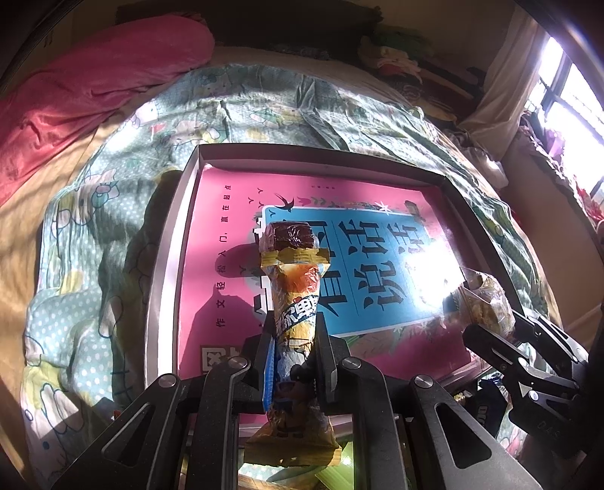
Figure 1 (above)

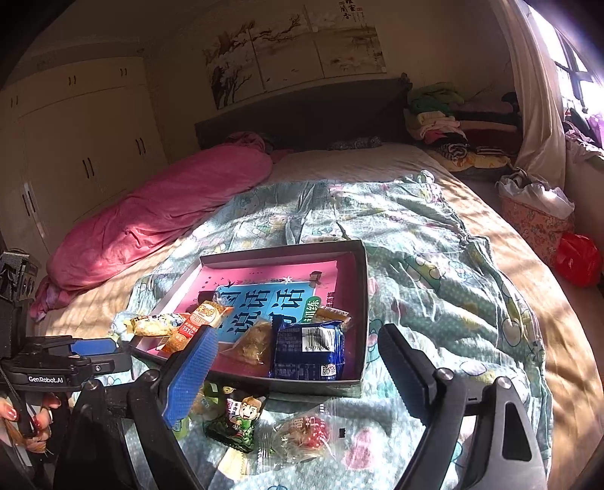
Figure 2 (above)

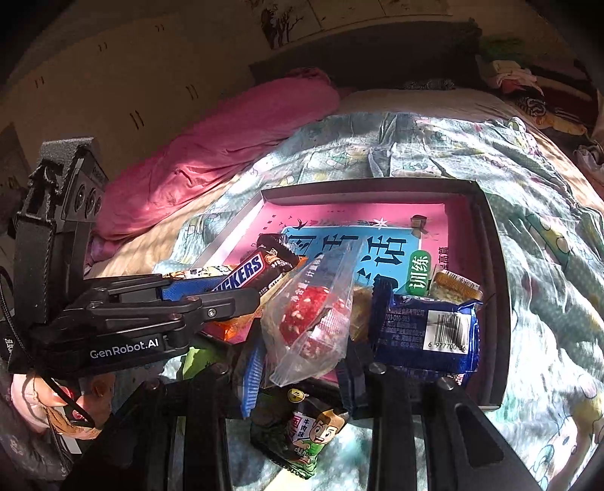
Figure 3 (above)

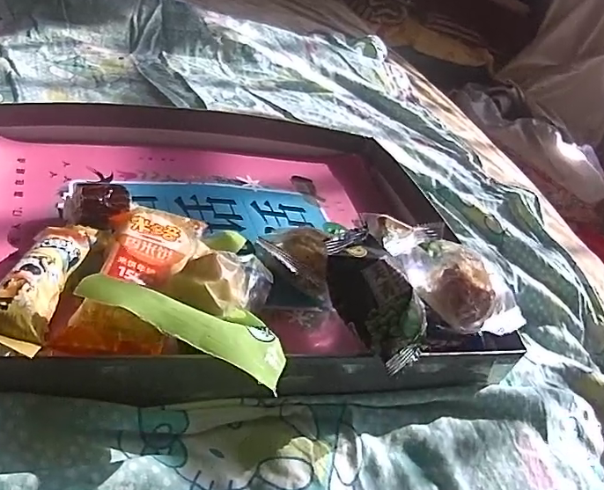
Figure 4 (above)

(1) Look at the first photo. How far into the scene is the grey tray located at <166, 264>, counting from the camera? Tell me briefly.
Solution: It's roughly 0.128 m from the lens.
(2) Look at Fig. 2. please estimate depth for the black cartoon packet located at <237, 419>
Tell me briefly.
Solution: I'd estimate 0.165 m.
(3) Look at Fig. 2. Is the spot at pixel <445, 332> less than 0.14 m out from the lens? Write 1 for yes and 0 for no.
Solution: 0
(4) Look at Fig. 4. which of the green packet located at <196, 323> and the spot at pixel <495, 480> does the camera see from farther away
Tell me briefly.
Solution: The spot at pixel <495, 480>, by depth.
